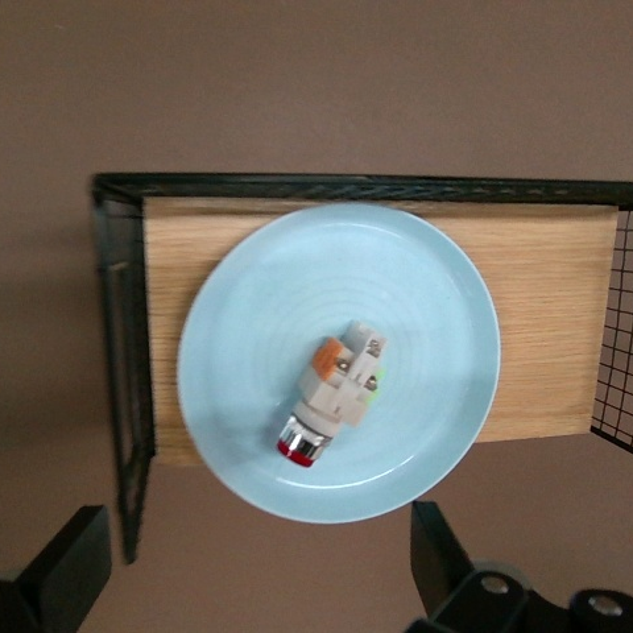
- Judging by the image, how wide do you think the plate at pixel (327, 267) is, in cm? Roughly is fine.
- About 18 cm.
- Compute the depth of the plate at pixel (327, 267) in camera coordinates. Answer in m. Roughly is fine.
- Around 0.28 m.
